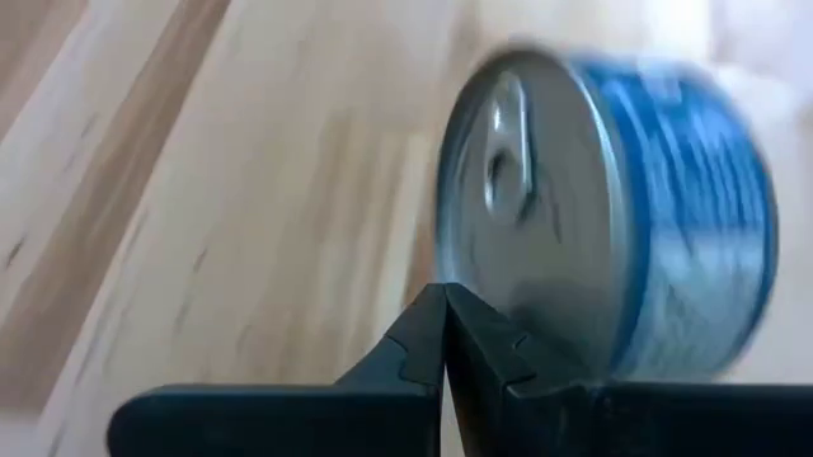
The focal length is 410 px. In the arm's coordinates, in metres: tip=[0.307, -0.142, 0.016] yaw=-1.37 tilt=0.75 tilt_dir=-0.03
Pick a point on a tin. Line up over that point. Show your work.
Tin: at (673, 240)
Going straight down, the gripper lands at: (424, 319)
Error right in the image ≈ 0.024 m
Error up in the image ≈ 0.001 m
Image right, in the arm's axes = (cos(yaw), sin(yaw)) = (cos(-1.37), sin(-1.37)) = (0.199, -0.980)
Image up, in the arm's axes = (-sin(yaw), cos(yaw)) = (0.980, 0.199)
Move = error right * image right + error up * image up = 0.024 * (0.199, -0.980) + 0.001 * (0.980, 0.199) = (0.006, -0.023) m
Target = tip + move = (0.307, -0.142) + (0.006, -0.023) = (0.313, -0.165) m
Length of the move = sqrt(0.006^2 + (-0.023)^2) = 0.024 m
Lined up before moving (within 0.02 m)? 0.024 >= 0.02, so no
